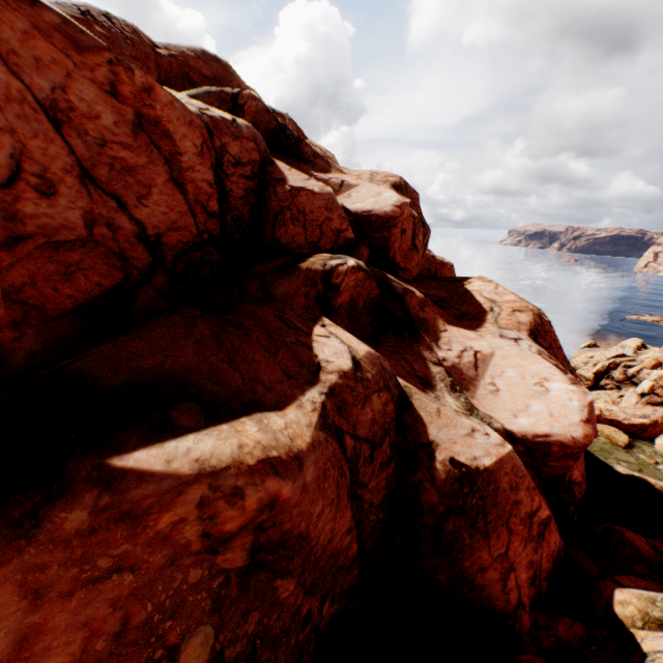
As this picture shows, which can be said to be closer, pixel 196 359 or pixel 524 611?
pixel 196 359

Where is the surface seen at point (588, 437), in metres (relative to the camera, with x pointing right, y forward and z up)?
(10.85, 13.98, -4.48)

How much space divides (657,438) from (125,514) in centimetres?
4265

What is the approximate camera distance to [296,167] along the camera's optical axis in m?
23.0

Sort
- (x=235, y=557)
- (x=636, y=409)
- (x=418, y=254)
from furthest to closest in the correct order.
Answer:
(x=636, y=409)
(x=418, y=254)
(x=235, y=557)

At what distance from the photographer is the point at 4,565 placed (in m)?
4.03

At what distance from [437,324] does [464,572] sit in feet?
38.5

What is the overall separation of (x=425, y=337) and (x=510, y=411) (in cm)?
524

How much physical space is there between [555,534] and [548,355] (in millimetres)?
8412

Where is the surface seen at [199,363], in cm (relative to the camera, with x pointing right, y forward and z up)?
(-383, 962, -92)

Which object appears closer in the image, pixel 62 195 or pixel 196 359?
pixel 196 359

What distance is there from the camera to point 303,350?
1134 centimetres

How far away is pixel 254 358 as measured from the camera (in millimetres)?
10398

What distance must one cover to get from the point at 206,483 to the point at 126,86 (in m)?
15.1

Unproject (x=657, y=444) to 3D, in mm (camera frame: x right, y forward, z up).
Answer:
(29822, 30344, -10383)

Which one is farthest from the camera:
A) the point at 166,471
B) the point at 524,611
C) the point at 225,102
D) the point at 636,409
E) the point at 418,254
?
the point at 636,409

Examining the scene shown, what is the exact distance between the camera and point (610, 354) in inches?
1620

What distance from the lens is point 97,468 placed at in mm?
5098

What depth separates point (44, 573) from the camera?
430 centimetres

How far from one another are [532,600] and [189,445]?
49.1 feet

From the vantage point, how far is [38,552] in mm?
4305

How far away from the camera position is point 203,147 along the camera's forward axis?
15773 millimetres

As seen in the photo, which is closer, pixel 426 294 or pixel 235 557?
pixel 235 557
